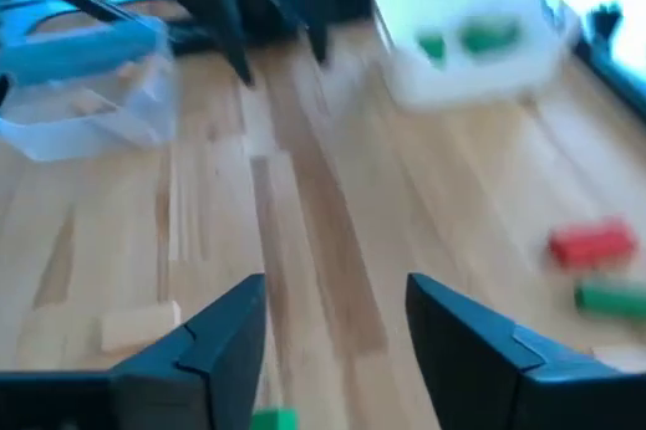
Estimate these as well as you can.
<question>how wide is the red block near (x=586, y=245), more than 0.02 metres?</question>
<answer>yes</answer>
<question>Tell me how far into the scene the plain wood block near (x=136, y=326) sits, measured from the camera. In m, please. Reply in plain English.</question>
<answer>Seen from the camera, the plain wood block near (x=136, y=326) lies at a depth of 0.330 metres.</answer>
<question>what is distance between the plain wood block near (x=136, y=326) and the green block near (x=645, y=302)
In m, please. Reply in plain English.</question>
<answer>The plain wood block near (x=136, y=326) and the green block near (x=645, y=302) sit about 0.398 metres from each other.</answer>
<question>What distance separates the red block near (x=586, y=245) from the camera in m? Reply in plain English.</question>
<answer>In this image, the depth of the red block near (x=586, y=245) is roughly 0.333 metres.</answer>
